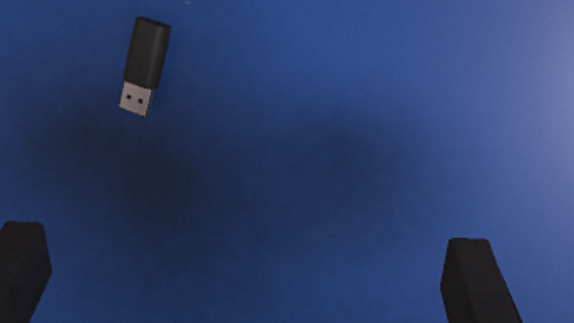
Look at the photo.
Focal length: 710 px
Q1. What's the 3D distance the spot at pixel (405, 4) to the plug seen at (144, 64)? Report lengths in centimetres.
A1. ~10.3 centimetres

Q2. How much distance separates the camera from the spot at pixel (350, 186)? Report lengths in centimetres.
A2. ~27.8 centimetres

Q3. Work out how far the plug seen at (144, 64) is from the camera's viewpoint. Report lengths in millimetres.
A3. ~278 millimetres

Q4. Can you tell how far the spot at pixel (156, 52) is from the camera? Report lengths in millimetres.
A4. ~276 millimetres

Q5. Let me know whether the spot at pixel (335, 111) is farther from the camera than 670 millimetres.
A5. No

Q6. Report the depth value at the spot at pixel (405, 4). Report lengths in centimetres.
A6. ~25.5 centimetres

